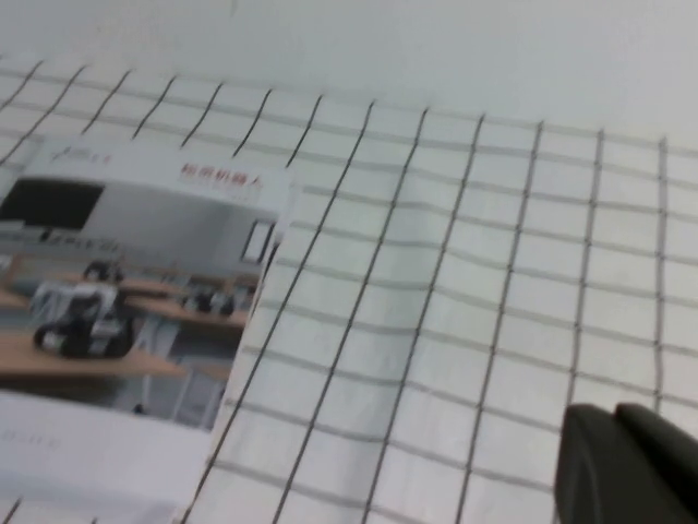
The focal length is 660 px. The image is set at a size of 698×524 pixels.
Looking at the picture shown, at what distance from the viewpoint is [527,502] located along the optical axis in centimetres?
36.4

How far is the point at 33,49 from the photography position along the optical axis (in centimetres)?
66.2

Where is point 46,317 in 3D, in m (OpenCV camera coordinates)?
(-0.200, 0.027, 0.443)

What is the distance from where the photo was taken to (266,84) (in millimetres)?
622

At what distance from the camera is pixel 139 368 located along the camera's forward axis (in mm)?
421

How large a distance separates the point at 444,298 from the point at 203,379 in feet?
0.56

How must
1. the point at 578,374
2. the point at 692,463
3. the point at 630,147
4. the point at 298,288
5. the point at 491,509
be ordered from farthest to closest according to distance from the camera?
the point at 630,147 > the point at 298,288 > the point at 578,374 > the point at 491,509 > the point at 692,463

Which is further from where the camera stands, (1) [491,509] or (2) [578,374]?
(2) [578,374]

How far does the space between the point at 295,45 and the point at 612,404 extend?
1.275 ft

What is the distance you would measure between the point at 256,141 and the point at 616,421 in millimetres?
505

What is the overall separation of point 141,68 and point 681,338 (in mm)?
526

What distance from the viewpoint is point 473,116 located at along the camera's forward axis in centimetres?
57.8

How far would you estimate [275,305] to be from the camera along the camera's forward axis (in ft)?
1.51

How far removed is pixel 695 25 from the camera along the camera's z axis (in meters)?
0.47

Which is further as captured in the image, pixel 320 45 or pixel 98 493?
pixel 320 45

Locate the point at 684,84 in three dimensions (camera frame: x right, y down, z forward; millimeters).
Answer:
(257, -146, 508)

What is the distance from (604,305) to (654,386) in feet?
0.21

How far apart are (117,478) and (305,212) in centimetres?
23.7

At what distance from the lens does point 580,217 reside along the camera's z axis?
50.0 cm

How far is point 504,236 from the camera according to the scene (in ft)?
1.61

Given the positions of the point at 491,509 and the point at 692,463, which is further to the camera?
the point at 491,509

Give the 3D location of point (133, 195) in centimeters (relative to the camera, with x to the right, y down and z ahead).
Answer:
(-16.7, -6.3, 51.9)

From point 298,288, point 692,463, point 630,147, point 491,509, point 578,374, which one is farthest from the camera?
point 630,147
